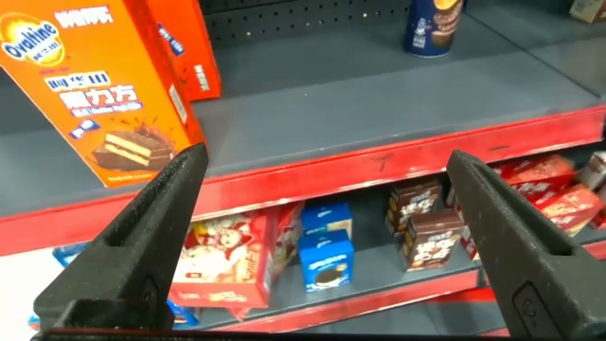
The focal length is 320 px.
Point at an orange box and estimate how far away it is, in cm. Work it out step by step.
Position in the image: (95, 95)
Edge pixels: (36, 106), (164, 53)
Apparent size = √((164 - 36)² + (106 - 53)²) = 139 px
Physical size ≈ 10.1 cm
Distance = focal length · physical size / apparent size = 320 · 10.1 / 139 = 23.3 cm
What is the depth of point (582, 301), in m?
0.07
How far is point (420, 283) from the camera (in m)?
0.65
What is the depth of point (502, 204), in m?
0.10
